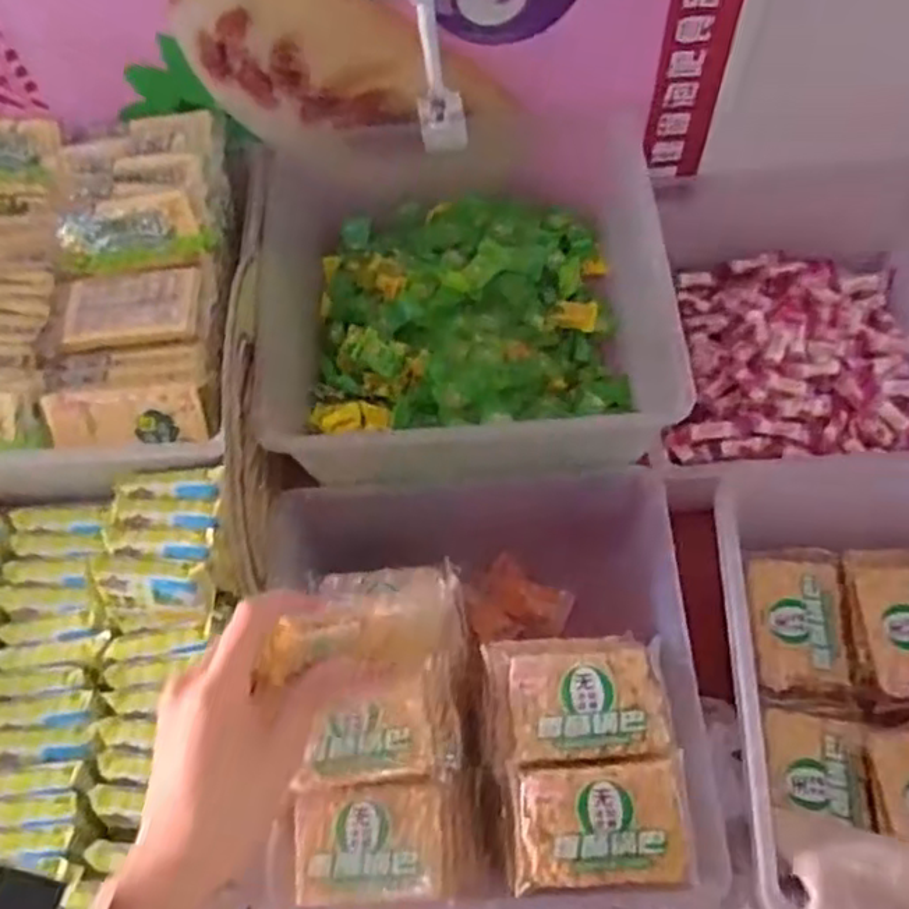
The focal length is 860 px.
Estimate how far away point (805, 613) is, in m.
0.64
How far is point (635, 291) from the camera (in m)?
0.64
